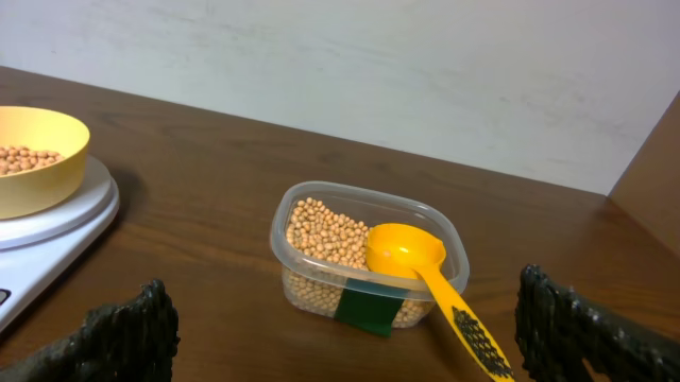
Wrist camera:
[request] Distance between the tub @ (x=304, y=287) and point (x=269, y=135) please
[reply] 0.35 m
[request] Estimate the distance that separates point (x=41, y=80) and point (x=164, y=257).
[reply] 0.48 m
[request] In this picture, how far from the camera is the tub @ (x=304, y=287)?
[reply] 0.27 m
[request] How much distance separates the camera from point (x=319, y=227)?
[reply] 0.31 m
